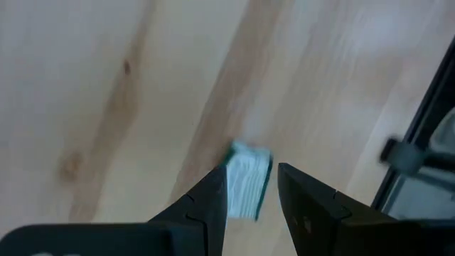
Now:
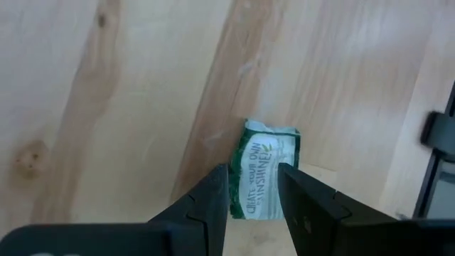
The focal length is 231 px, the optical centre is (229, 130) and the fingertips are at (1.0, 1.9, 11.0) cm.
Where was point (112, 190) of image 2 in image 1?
[129, 191]
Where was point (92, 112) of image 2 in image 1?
[117, 135]
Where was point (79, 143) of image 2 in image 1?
[107, 157]
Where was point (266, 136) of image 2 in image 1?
[246, 155]
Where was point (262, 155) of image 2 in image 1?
[241, 169]
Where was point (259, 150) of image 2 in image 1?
[240, 165]
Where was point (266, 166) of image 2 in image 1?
[243, 178]
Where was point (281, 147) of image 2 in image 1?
[257, 164]
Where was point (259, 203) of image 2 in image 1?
[234, 206]
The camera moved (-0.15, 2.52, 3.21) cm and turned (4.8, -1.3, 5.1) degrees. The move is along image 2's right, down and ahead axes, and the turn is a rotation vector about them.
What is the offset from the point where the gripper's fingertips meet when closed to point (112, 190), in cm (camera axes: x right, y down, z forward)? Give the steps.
In image 1: (129, 191)
Lens distortion: small
Without the rotation = (129, 191) rotated by (-4.8, 1.3, -5.1) degrees = (139, 220)
Parallax in y = 220 − 190 = 30 px
Pixels from centre = 220 − 130 = 90 px
Depth = (focal length × move down − pixels from centre × move ahead) / parallax = (231 × 2.52 − 90 × 3.21) / 30 = (582.12 − 288.9) / 30 = 293.22 / 30 = 9.8 cm
Right of the camera = (x − centre x) × depth / focal length = (112 − 229) × 9.8 / 231 = -5.0 cm
Down from the camera = (y − centre y) × depth / focal length = (190 − 130) × 9.8 / 231 = 2.5 cm
Offset = (right, down, depth) − fingertips = (-5.0, 2.5, 9.8) − (1.0, 1.9, 11.0) = (-6.0, 0.6, -1.2) cm
Between the fingers? no
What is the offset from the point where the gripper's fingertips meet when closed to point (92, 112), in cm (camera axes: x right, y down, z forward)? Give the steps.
In image 1: (117, 135)
Lens distortion: small
Without the rotation = (117, 135) rotated by (-4.8, 1.3, -5.1) degrees = (124, 164)
Parallax in y = 164 − 112 = 52 px
Pixels from centre = 164 − 130 = 34 px
Depth = (focal length × move down − pixels from centre × move ahead) / parallax = (231 × 2.52 − 34 × 3.21) / 52 = (582.12 − 109.14) / 52 = 472.98 / 52 = 9.1 cm
Right of the camera = (x − centre x) × depth / focal length = (92 − 229) × 9.1 / 231 = -5.4 cm
Down from the camera = (y − centre y) × depth / focal length = (112 − 130) × 9.1 / 231 = -0.7 cm
Offset = (right, down, depth) − fingertips = (-5.4, -0.7, 9.1) − (1.0, 1.9, 11.0) = (-6.4, -2.6, -1.9) cm
Between the fingers? no
